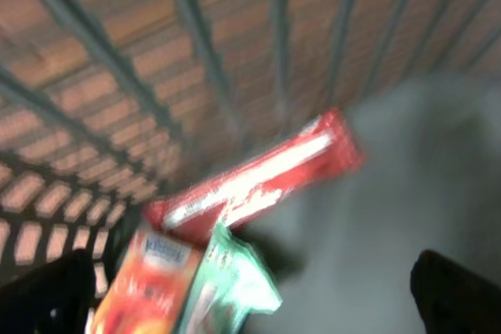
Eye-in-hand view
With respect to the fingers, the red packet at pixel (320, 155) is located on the right.
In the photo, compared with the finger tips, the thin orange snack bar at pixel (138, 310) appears lower.
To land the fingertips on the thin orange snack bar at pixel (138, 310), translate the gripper 75 mm left, 123 mm down and 82 mm forward.
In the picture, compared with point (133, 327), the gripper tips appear higher.
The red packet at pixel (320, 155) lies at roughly 279 mm from the camera.
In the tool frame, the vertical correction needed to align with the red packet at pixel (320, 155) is 53 mm down.
